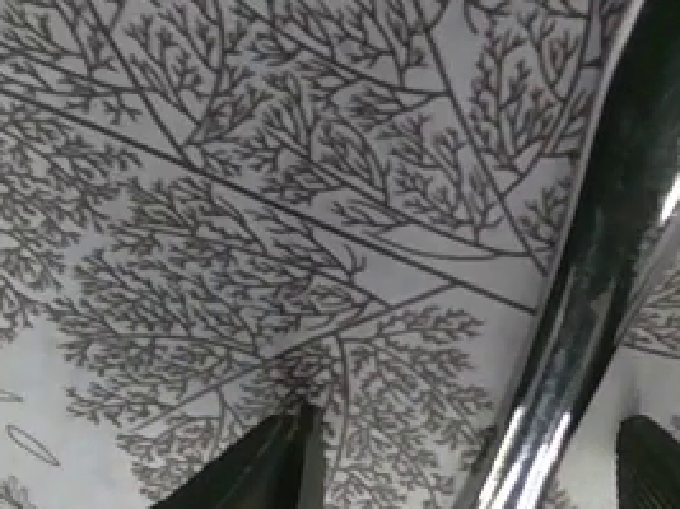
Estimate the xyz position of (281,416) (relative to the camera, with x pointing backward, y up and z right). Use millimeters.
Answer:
(-145, -21, -7)

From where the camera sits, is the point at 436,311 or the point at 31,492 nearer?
the point at 436,311

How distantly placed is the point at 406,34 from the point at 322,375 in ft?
0.163

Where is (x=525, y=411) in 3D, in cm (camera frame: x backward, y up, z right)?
(-14.3, -2.1, 2.5)

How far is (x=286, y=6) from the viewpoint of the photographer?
118 millimetres

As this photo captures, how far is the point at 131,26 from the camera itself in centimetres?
12.2

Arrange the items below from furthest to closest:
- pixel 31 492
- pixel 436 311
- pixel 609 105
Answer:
pixel 31 492 → pixel 436 311 → pixel 609 105

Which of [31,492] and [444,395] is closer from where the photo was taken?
[444,395]

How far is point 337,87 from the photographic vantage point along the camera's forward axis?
0.122m

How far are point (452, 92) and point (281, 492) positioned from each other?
0.048 metres

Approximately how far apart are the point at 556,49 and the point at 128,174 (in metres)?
0.052

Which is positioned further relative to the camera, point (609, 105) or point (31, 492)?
point (31, 492)

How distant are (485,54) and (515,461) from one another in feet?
0.194

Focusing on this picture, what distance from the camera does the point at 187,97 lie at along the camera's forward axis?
0.126 m

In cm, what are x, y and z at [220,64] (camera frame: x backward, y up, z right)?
(-12.3, 2.1, -1.3)

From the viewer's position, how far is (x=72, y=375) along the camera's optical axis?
0.152 metres

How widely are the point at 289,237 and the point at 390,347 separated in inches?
0.80

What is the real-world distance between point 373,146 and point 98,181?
0.109 ft

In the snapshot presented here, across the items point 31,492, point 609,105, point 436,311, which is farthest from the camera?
point 31,492

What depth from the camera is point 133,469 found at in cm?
16.1

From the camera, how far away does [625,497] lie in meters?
0.134

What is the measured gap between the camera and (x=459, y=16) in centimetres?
11.6

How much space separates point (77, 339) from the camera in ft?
0.486
